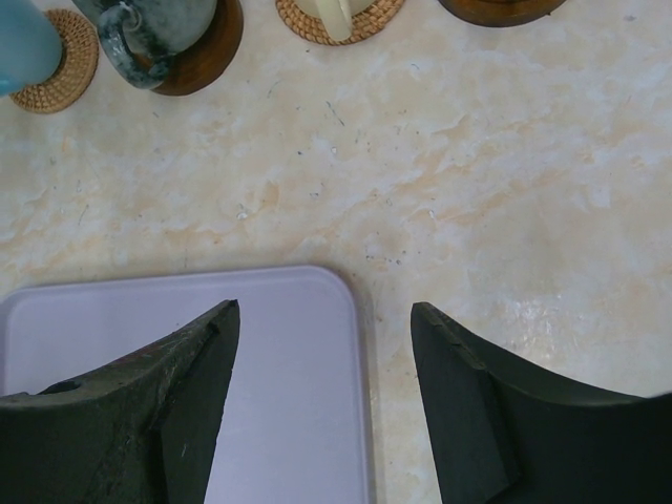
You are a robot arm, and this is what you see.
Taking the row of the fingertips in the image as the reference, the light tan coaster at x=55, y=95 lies above it.
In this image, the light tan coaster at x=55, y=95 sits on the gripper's left.
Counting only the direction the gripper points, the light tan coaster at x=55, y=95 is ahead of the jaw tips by 257 millimeters.
